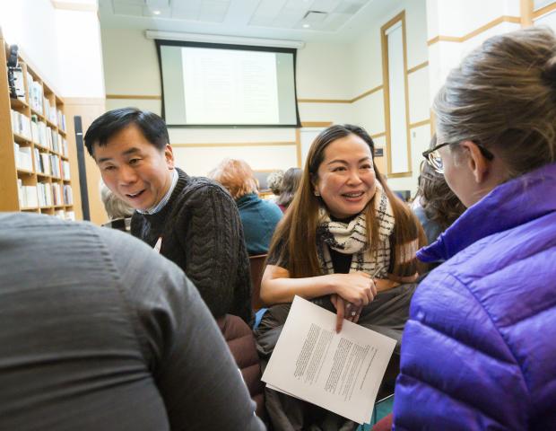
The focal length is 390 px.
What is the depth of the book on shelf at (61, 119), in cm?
511.3
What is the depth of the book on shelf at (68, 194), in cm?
508.2
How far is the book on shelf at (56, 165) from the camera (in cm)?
457.2
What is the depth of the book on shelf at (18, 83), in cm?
317.6
